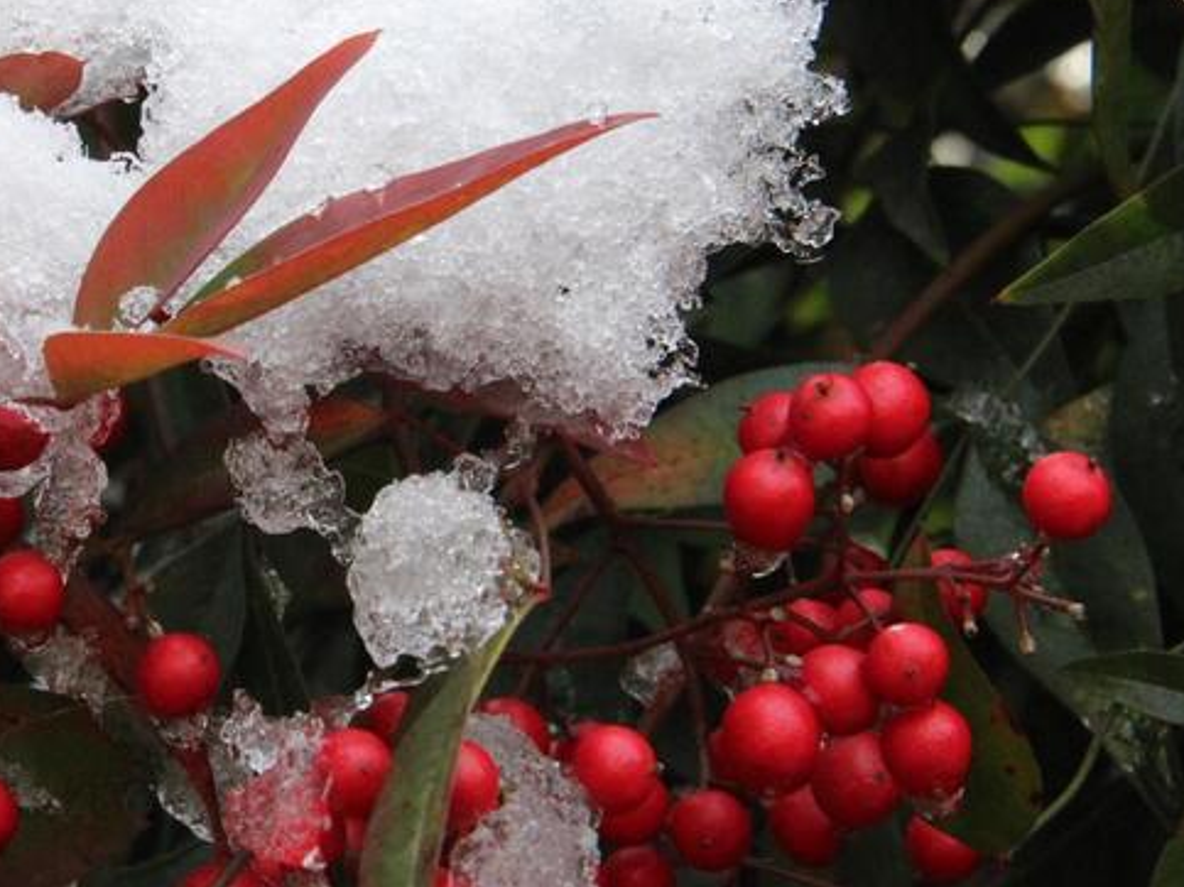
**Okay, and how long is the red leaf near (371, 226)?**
It's about 42 mm long.

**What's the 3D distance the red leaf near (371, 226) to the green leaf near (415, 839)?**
Best guess: 50 mm.

